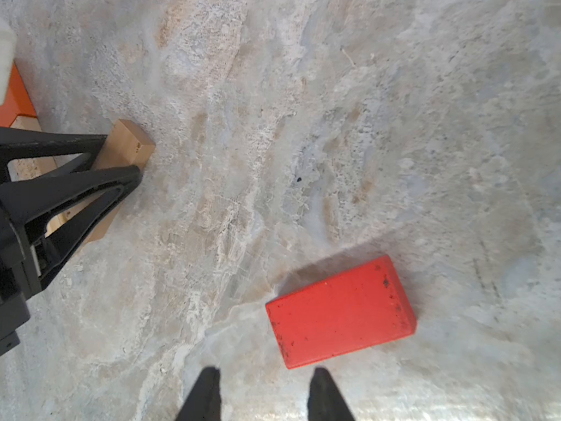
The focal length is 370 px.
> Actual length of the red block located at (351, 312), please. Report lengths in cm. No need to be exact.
~6 cm.
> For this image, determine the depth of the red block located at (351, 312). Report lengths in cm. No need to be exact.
~16 cm.
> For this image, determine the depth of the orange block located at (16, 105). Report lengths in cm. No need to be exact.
~28 cm.
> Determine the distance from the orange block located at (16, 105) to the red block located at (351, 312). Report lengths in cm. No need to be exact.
~28 cm.
